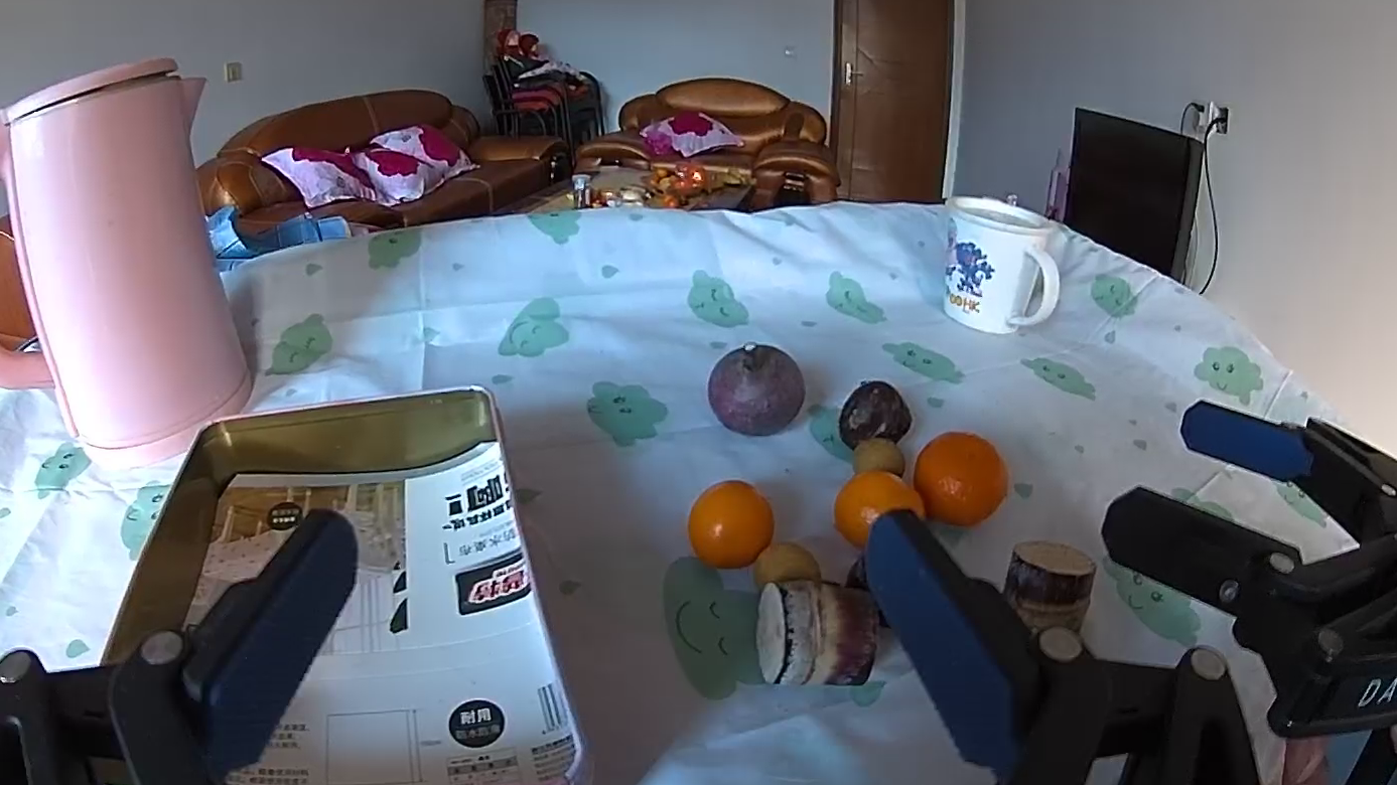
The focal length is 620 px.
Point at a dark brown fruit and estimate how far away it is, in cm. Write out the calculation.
Pixel: (757, 388)
Edge pixels: (707, 389), (804, 389)
Size in pixels = 804 − 707 = 97 px
True size ≈ 5.1 cm
Distance = focal length × true size ÷ size in pixels = 620 × 5.1 ÷ 97 = 32.6 cm
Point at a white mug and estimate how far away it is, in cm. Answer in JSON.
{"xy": [998, 257], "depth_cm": 41.5}
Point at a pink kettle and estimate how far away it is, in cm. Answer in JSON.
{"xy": [142, 356], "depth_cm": 28.2}
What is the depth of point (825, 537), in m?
0.253
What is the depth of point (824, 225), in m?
0.532
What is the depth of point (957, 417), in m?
0.333
